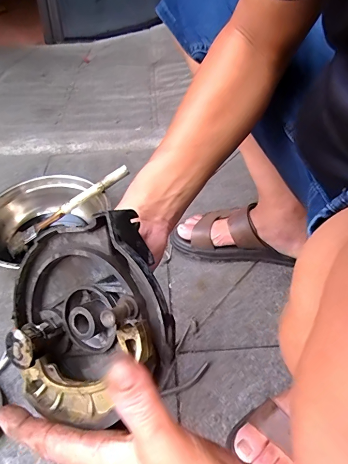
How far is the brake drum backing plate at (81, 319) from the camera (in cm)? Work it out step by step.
Opposite edges: (102, 211), (102, 429)
Physical span: about 17.2 cm
Apparent span = 429 - 211 = 218 px
Focal length: about 340 px
Distance from the camera = focal length * physical span / apparent span = 340 * 17.2 / 218 = 26.8 cm
